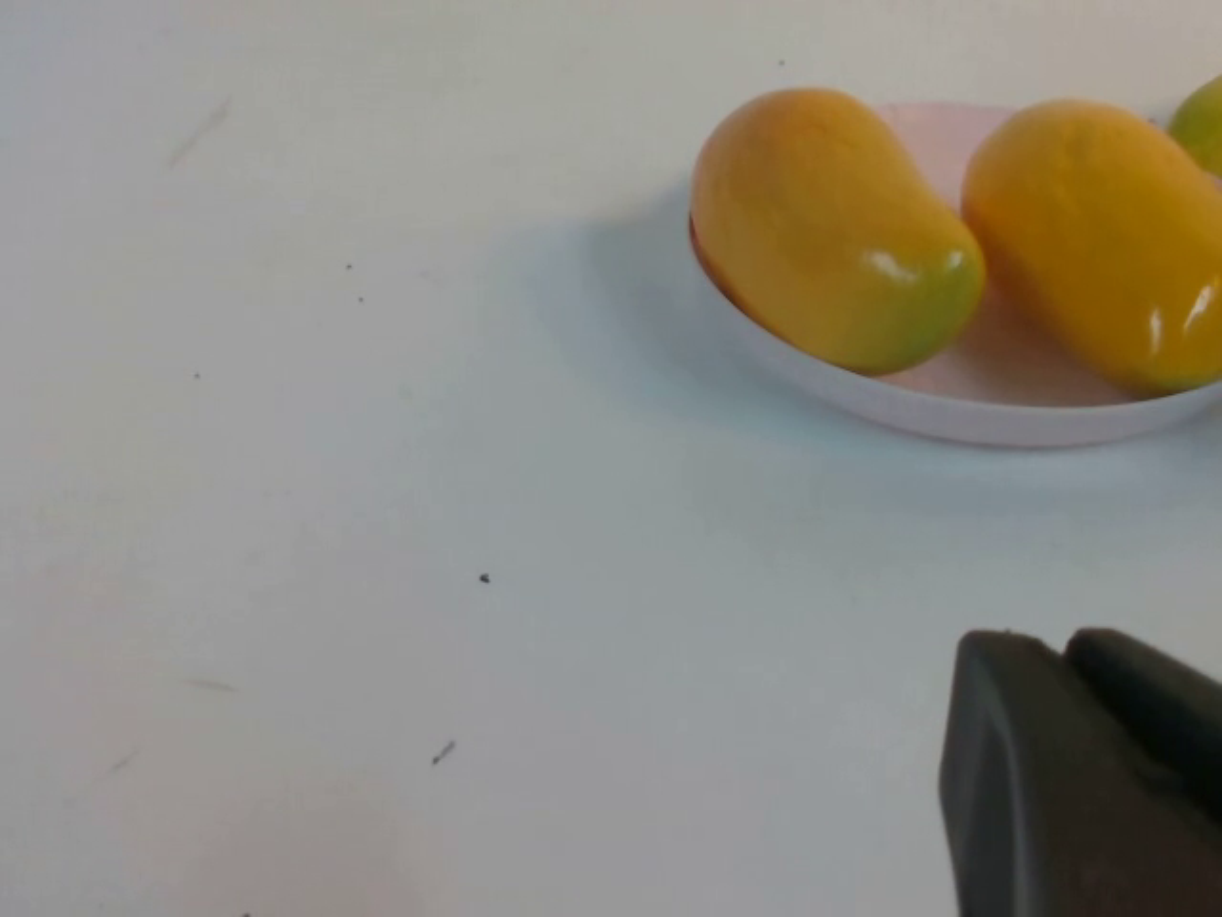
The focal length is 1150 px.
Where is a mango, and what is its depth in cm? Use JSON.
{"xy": [825, 237], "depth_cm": 29.9}
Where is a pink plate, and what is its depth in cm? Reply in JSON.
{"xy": [1003, 386], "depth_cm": 33.2}
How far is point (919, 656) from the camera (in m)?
0.267
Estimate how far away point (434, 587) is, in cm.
28.5
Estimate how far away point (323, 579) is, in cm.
28.8
